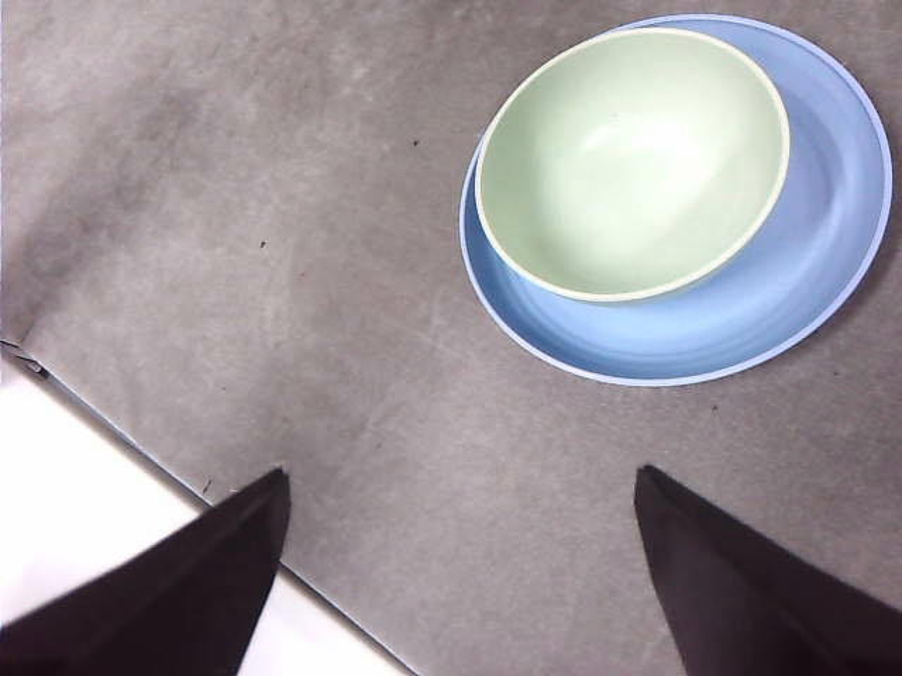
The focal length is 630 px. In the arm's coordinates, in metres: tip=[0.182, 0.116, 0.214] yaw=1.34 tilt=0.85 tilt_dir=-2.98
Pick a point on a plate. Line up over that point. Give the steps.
Plate: pixel (789, 303)
Spot straight below the gripper: (630, 555)
Gap right in the image: about 0.084 m
Gap up in the image: about 0.107 m
Image right, in the arm's axes = (cos(yaw), sin(yaw)) = (cos(1.34), sin(1.34)) = (0.229, 0.973)
Image up, in the arm's axes = (-sin(yaw), cos(yaw)) = (-0.973, 0.229)
Move = gap right * image right + gap up * image up = 0.084 * (0.229, 0.973) + 0.107 * (-0.973, 0.229) = (-0.085, 0.106) m
New position = tip + move = (0.182, 0.116) + (-0.085, 0.106) = (0.097, 0.222) m
Length of the move = sqrt((-0.085)^2 + 0.106^2) = 0.136 m
Lined up before moving (within 0.02 m)? 0.136 >= 0.02, so no
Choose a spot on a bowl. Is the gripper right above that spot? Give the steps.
Bowl: pixel (630, 162)
Spot straight below the gripper: (630, 555)
Gap right in the image: about 0.021 m
Gap up in the image: about 0.204 m
Image right, in the arm's axes = (cos(yaw), sin(yaw)) = (cos(1.34), sin(1.34)) = (0.229, 0.973)
Image up, in the arm's axes = (-sin(yaw), cos(yaw)) = (-0.973, 0.229)
Move = gap right * image right + gap up * image up = 0.021 * (0.229, 0.973) + 0.204 * (-0.973, 0.229) = (-0.194, 0.067) m
New position = tip + move = (0.182, 0.116) + (-0.194, 0.067) = (-0.012, 0.183) m
Length of the move = sqrt((-0.194)^2 + 0.067^2) = 0.205 m
Lined up (within 0.02 m)? 0.205 >= 0.02, so no
